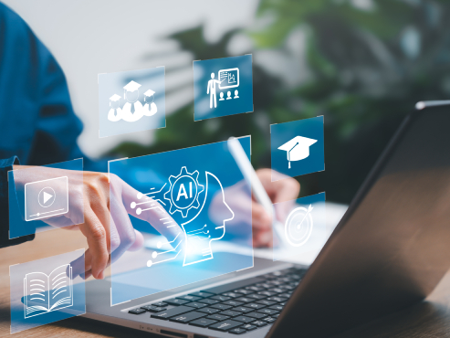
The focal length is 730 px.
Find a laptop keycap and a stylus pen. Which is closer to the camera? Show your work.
Laptop keycap: pixel (172, 312), depth: about 67.6 cm
Stylus pen: pixel (255, 184), depth: about 105.3 cm
Compare the depths: 67.6 < 105.3
Answer: laptop keycap
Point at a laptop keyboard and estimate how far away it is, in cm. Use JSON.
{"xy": [231, 303], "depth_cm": 70.3}
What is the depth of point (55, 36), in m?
1.197
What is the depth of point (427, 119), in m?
0.552
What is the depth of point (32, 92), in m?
1.180
